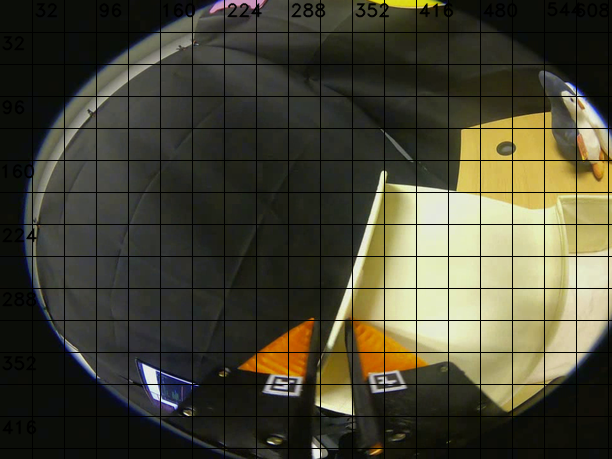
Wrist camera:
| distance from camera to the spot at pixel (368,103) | 65 centimeters |
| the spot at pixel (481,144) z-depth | 37 centimeters |
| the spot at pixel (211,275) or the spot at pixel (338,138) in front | the spot at pixel (211,275) |
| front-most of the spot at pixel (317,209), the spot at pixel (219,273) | the spot at pixel (219,273) |
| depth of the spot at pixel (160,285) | 49 centimeters |
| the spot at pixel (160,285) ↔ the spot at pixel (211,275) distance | 17 centimeters |
